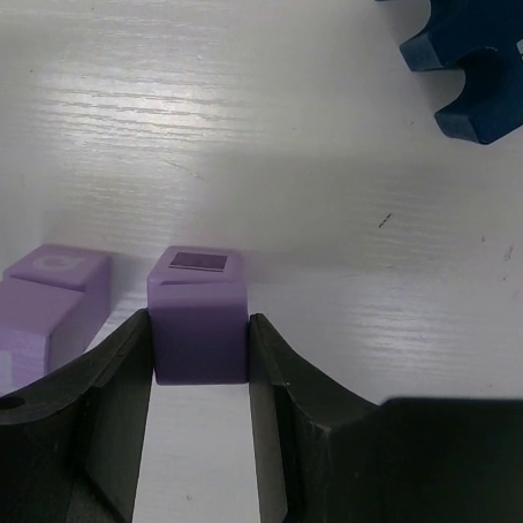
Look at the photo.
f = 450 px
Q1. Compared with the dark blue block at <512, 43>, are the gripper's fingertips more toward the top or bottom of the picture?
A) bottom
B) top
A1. A) bottom

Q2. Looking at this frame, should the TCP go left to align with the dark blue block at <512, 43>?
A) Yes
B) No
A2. B) No

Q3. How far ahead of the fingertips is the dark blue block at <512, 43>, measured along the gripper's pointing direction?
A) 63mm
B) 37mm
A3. B) 37mm

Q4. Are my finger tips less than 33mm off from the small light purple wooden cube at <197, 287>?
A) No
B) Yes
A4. B) Yes

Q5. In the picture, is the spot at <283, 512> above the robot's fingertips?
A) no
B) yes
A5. A) no

